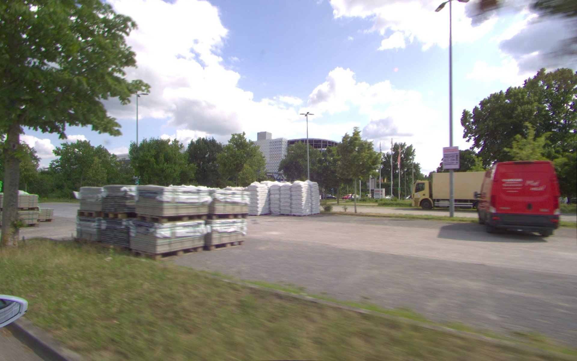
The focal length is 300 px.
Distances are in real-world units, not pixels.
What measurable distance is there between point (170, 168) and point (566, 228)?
31.8 meters

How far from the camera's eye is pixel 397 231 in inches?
476

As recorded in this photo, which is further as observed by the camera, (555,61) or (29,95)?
(29,95)

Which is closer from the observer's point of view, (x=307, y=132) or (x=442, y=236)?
(x=442, y=236)

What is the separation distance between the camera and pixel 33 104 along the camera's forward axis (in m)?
6.27

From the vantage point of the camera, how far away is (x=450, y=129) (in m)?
17.0

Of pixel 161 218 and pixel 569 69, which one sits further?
pixel 161 218

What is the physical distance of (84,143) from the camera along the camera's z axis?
53.8 metres

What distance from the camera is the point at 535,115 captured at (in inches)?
2127

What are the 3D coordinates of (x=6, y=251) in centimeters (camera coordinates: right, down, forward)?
(-547, 122, 570)

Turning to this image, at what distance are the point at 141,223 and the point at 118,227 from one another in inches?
36.2

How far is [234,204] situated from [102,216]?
10.1ft

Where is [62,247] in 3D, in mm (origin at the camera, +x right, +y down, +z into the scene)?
(-4584, 1194, 5984)

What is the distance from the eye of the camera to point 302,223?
14.8 metres

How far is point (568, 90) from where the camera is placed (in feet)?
5.77

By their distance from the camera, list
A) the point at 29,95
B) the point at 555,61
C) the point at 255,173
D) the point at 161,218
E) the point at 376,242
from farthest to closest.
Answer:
the point at 255,173, the point at 376,242, the point at 29,95, the point at 161,218, the point at 555,61

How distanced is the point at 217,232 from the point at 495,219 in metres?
9.76

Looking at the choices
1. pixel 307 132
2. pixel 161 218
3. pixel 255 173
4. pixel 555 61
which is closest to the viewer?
pixel 555 61

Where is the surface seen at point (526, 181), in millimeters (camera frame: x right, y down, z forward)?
(8225, -162, 10204)

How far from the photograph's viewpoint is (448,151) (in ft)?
55.6

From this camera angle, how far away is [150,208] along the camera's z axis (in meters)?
6.02

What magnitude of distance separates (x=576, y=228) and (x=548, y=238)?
15.7 feet

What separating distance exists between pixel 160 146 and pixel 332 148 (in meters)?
21.3
